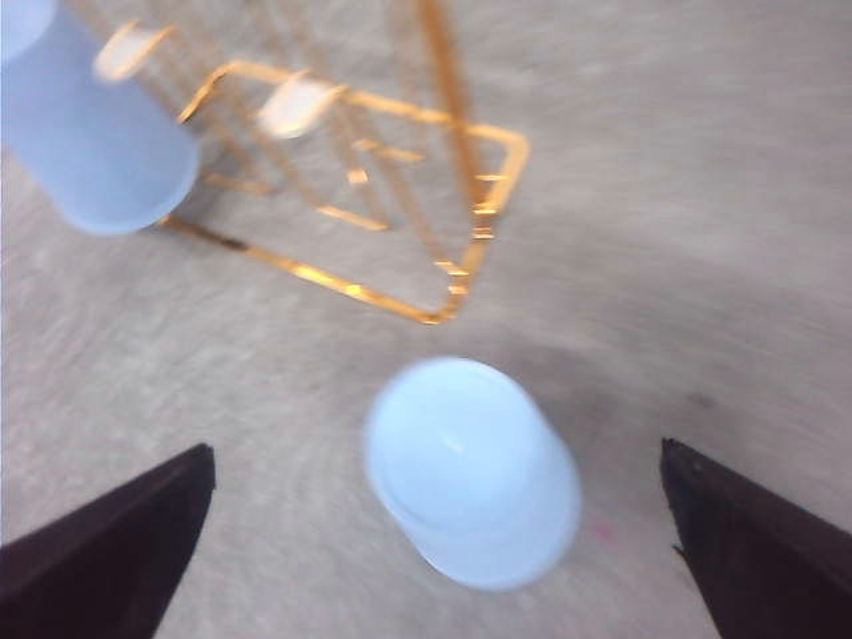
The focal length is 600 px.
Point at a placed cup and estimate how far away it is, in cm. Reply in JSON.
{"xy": [471, 471], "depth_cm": 18.6}
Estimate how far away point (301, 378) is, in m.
0.324
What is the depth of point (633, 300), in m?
0.310
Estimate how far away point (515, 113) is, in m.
0.368
